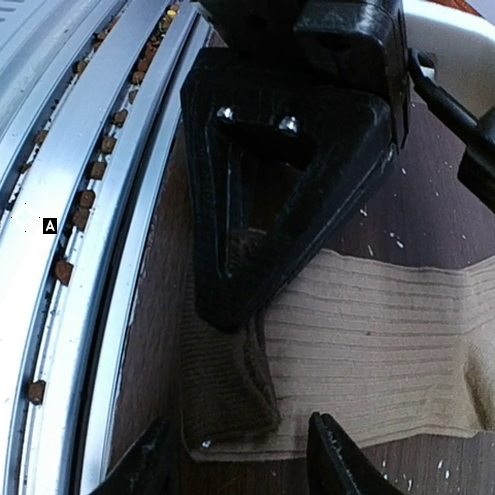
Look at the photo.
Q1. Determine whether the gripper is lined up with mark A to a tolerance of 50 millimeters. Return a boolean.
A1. false

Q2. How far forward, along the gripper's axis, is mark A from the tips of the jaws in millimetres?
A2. 44 millimeters

